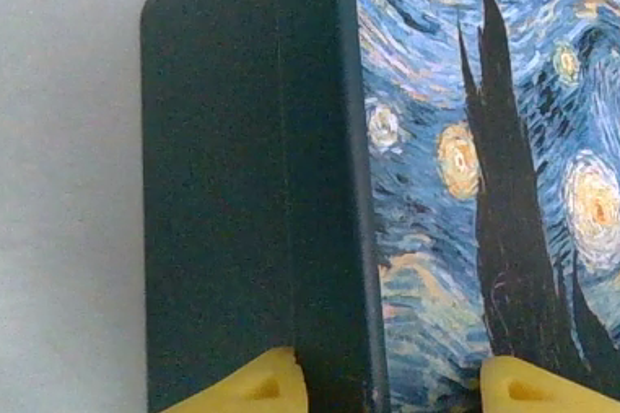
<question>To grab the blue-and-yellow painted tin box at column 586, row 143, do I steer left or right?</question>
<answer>For the blue-and-yellow painted tin box at column 586, row 143, it's right.</answer>
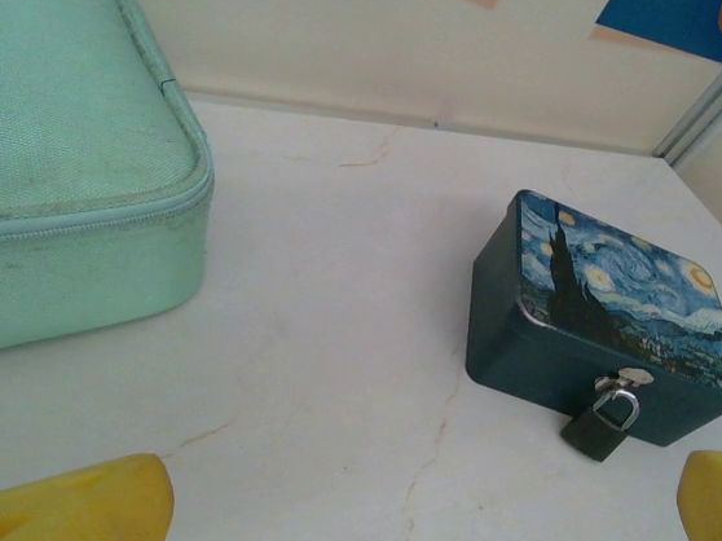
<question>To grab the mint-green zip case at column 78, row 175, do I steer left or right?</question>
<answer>For the mint-green zip case at column 78, row 175, it's left.</answer>
